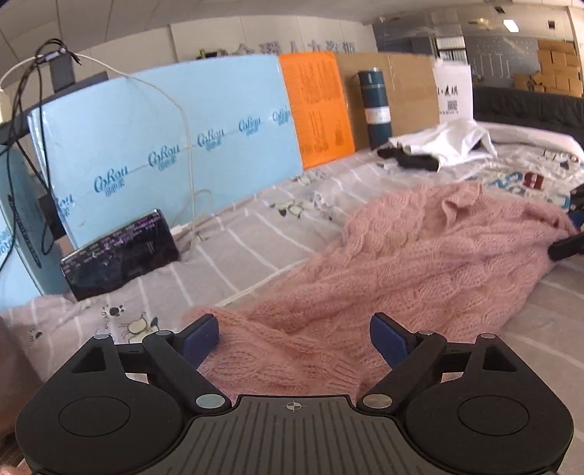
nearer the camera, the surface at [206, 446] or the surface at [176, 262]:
The surface at [206, 446].
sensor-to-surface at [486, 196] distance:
11 in.
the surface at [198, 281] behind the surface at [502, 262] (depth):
5 in.
